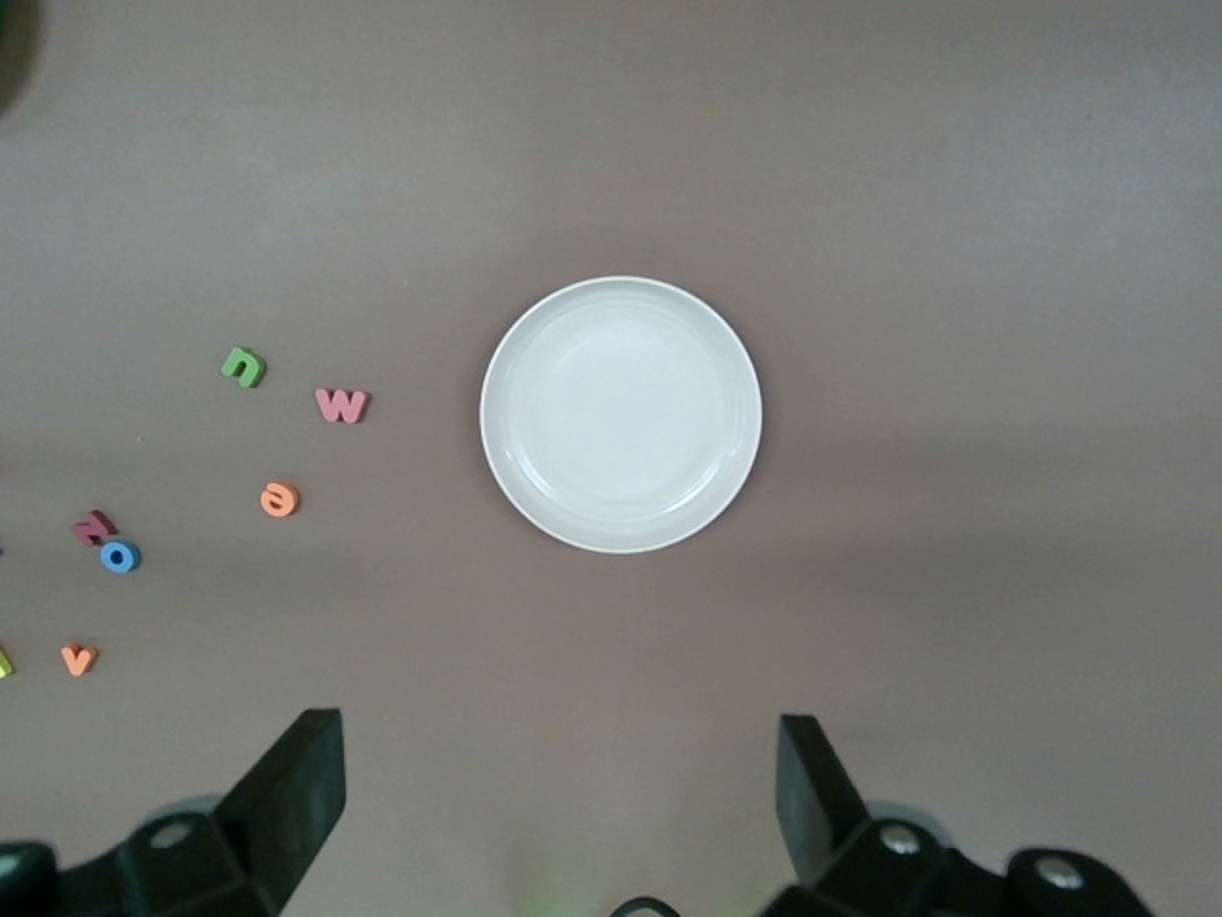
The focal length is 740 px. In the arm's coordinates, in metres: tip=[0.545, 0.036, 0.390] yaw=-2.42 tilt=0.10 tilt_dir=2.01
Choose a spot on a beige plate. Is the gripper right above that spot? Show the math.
Beige plate: pixel (621, 415)
Where the gripper would land: (610, 432)
Gap right in the image ≈ 0.008 m
Gap up in the image ≈ 0.013 m
Image right, in the arm's axes = (cos(yaw), sin(yaw)) = (cos(-2.42), sin(-2.42)) = (-0.751, -0.661)
Image up, in the arm's axes = (-sin(yaw), cos(yaw)) = (0.661, -0.751)
Move = gap right · image right + gap up · image up = 0.008 · (-0.751, -0.661) + 0.013 · (0.661, -0.751) = (0.003, -0.015) m
Target = tip + move = (0.545, 0.036) + (0.003, -0.015) = (0.548, 0.021) m
Distance to move = √(0.003² + (-0.015)²) = 0.015 m
Lined up (within 0.02 m)? 0.015 < 0.02, so yes
